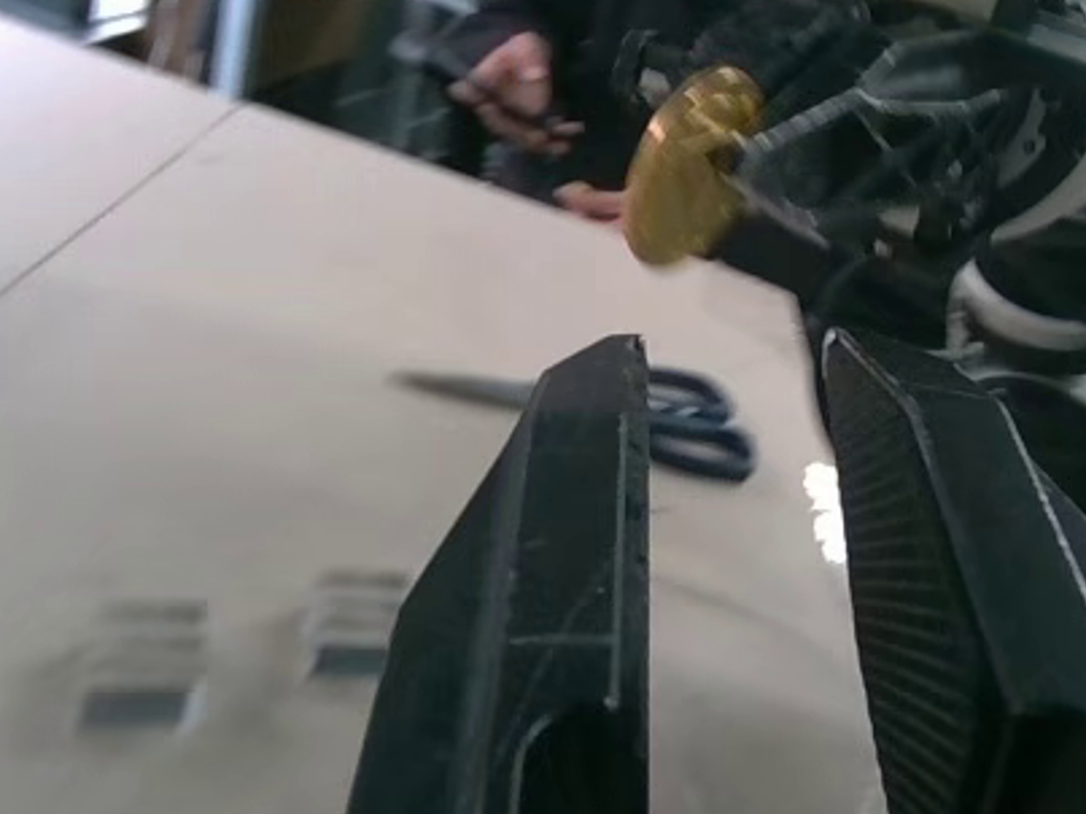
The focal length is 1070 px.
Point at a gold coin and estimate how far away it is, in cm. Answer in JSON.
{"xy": [683, 203], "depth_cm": 15.8}
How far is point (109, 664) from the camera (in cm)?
28.8
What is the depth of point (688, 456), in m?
0.50
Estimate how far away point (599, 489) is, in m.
0.07
